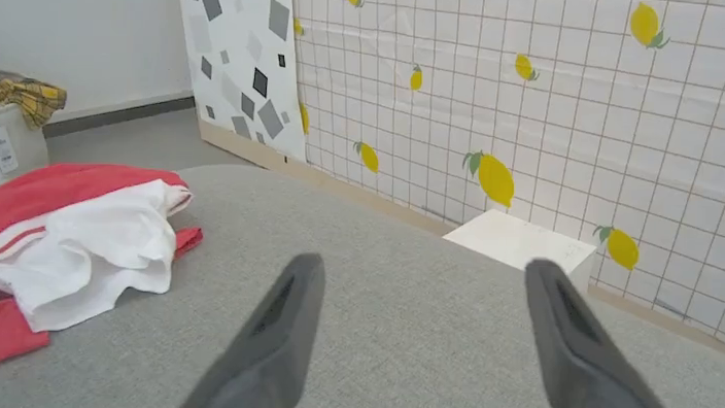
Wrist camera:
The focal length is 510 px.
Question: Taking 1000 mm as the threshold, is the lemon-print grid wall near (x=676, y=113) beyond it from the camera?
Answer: No

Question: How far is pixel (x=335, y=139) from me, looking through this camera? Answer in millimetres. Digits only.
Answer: 1244

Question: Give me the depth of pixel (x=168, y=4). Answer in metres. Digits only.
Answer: 1.922

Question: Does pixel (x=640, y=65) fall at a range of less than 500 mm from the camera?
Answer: No

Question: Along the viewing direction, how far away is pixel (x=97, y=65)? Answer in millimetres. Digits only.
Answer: 1840

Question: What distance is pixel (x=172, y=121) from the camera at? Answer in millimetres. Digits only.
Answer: 1955

